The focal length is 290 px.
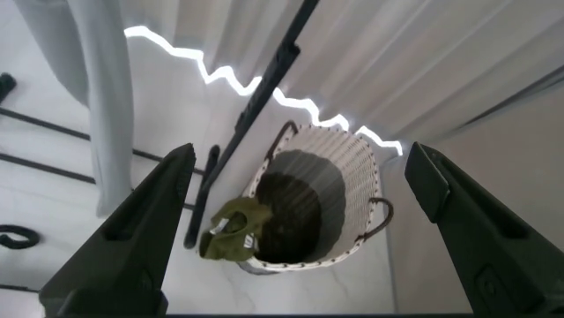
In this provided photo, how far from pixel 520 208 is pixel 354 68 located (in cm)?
78.0

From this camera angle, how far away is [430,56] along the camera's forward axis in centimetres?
107.8

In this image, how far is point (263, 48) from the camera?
115.7cm

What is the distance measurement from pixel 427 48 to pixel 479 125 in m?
0.409

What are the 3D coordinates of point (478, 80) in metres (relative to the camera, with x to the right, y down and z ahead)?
(0.792, -0.310, 1.116)

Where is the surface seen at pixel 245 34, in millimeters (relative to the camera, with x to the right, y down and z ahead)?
(-136, -498, 1142)

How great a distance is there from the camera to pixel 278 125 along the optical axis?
1362 millimetres

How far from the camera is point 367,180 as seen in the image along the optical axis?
86.7 centimetres

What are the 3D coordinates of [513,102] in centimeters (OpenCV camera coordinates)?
(89.8, -21.5, 107.7)

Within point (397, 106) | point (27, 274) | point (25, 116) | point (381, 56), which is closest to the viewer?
point (27, 274)

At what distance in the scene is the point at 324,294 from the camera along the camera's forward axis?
3.613 feet

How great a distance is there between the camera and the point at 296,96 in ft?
4.628

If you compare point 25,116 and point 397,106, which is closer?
point 25,116

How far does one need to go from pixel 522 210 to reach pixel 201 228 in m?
1.088

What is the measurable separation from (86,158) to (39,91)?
295 millimetres

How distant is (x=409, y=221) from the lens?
4.168ft

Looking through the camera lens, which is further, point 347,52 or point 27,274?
point 347,52

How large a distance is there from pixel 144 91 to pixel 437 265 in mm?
1350

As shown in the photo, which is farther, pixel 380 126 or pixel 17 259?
pixel 380 126

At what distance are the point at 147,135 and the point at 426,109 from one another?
1205mm

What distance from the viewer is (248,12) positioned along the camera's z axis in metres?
1.064

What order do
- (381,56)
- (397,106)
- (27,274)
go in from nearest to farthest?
(27,274), (381,56), (397,106)

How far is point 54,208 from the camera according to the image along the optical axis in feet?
2.795
